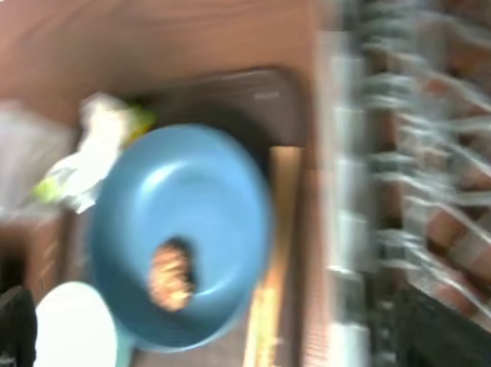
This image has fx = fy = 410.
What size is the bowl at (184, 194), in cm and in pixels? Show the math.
Real size ≈ 20.0 cm
Opposite edges: (179, 125), (179, 350)
Apparent size = 350 - 125 = 225 px
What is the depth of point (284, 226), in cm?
36.0
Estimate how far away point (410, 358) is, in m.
0.093
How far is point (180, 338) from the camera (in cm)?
35.3
